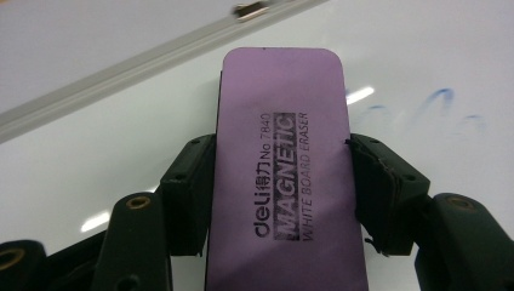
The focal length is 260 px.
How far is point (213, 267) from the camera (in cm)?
7.4
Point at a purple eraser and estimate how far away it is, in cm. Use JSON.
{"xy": [286, 238], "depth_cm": 7.7}
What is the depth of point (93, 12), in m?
0.178
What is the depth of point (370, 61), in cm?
14.2
